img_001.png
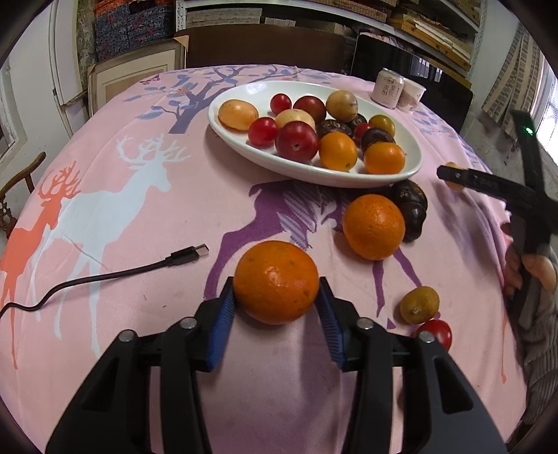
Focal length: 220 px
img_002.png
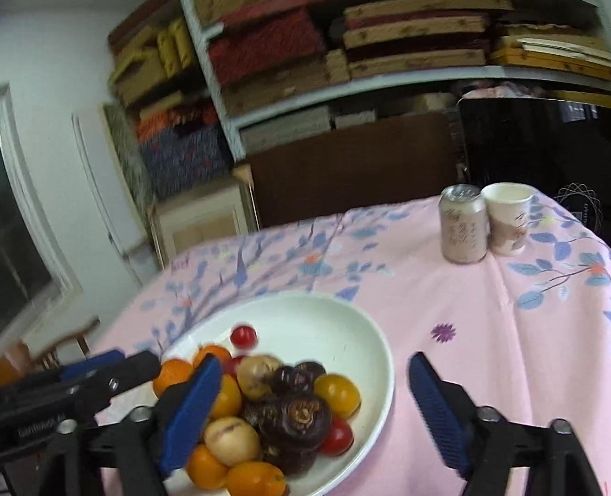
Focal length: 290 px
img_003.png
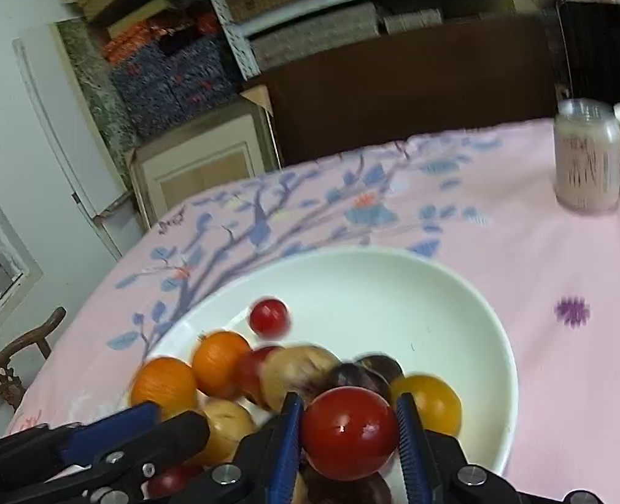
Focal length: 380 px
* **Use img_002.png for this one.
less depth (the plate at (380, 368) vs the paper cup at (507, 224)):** the plate
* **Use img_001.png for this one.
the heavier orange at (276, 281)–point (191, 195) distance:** 0.114 metres
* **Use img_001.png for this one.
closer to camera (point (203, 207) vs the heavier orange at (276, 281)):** the heavier orange at (276, 281)
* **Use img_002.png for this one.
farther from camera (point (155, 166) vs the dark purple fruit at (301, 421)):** point (155, 166)
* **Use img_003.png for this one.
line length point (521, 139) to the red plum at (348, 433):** 0.458 metres
